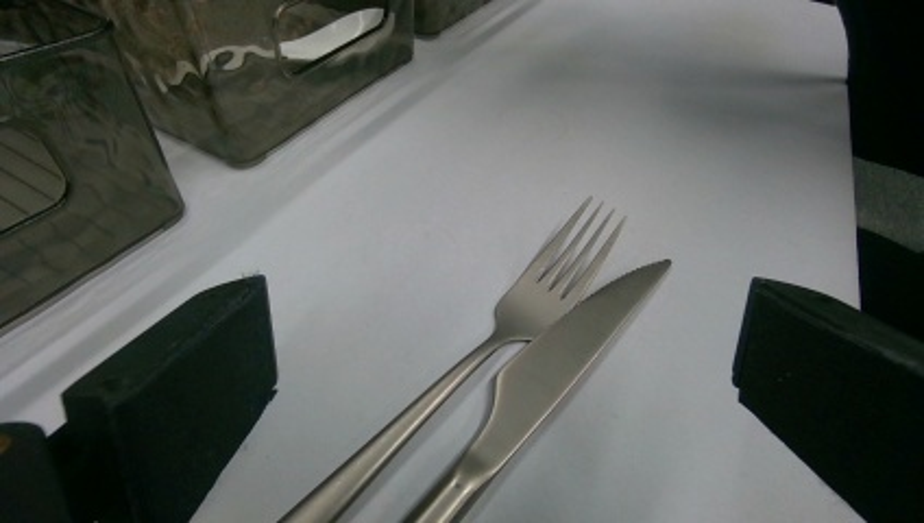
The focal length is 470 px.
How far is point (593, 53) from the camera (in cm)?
34.2
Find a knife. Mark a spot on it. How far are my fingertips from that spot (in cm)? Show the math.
Where the fingertips would meet: at (505, 289), depth ≈ 11.2 cm
Knife: at (537, 378), depth ≈ 15.7 cm
Ahead = object depth - fingertip depth = 15.7 - 11.2 = 4.5 cm
Right of the fingertips ≈ 1.5 cm
Down from the fingertips ≈ 3.2 cm
Straight-line distance = sqrt(ahead^2 + right^2 + down^2) = sqrt(4.5^2 + 1.5^2 + 3.2^2) = 5.7 cm
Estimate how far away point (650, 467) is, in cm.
14.1
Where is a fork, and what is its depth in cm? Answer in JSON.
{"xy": [548, 290], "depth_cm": 18.5}
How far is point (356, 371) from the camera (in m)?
0.156
